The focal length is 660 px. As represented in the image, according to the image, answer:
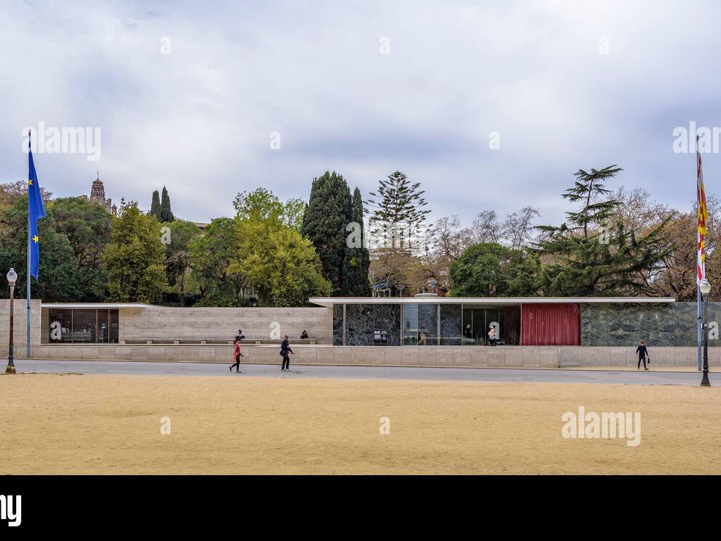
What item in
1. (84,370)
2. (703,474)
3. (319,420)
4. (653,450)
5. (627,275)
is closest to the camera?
(703,474)

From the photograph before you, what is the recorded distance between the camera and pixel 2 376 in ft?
81.8

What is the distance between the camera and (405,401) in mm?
17700

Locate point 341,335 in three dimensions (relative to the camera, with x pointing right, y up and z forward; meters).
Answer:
(-1.11, -3.80, 38.60)

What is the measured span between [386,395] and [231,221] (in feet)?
129

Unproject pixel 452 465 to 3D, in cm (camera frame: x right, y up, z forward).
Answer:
(140, -295, 990)

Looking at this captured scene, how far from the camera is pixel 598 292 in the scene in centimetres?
4625

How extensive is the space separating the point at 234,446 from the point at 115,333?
112 ft

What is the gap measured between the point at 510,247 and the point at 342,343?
24.4m

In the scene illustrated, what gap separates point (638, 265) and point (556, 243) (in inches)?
239

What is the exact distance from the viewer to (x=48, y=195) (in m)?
64.9

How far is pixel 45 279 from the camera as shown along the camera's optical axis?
4982 centimetres

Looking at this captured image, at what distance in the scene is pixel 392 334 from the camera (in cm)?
3752

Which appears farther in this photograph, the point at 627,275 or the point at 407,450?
the point at 627,275

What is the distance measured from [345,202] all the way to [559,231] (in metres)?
20.2

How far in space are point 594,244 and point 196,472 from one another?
4042cm

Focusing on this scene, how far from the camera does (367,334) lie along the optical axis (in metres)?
38.0

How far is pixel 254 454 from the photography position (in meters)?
10.7

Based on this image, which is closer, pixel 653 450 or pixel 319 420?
pixel 653 450

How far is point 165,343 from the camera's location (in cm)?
4270

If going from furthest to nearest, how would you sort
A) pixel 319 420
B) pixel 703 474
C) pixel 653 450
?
pixel 319 420, pixel 653 450, pixel 703 474

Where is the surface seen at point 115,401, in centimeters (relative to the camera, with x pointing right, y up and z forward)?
(-639, -343, 1740)
